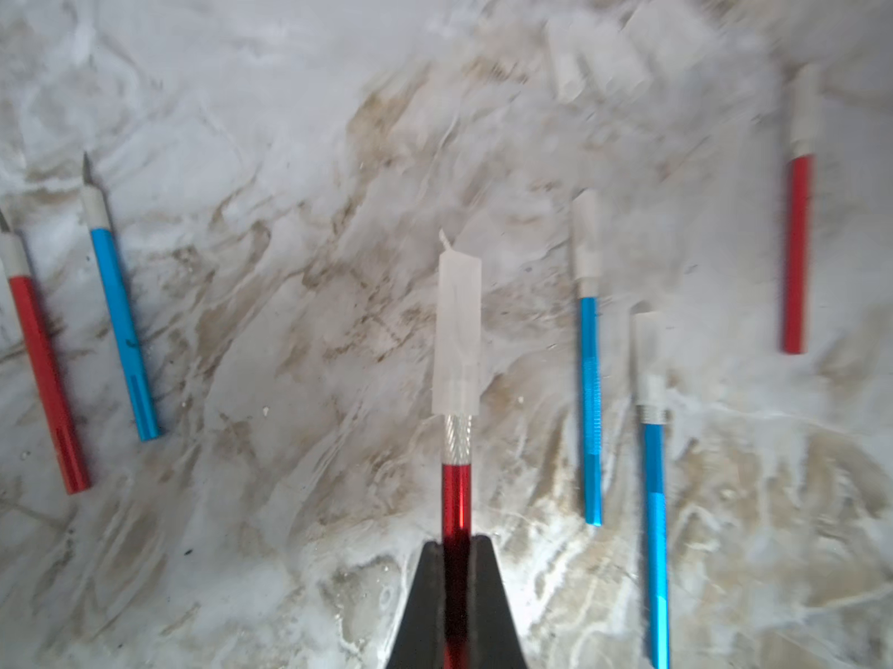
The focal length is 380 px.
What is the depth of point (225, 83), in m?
0.191
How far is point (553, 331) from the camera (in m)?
0.180
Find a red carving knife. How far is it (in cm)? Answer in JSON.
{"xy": [457, 497], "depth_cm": 9.4}
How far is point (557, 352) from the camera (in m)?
0.179
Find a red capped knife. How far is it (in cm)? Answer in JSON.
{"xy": [797, 250], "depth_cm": 18.6}
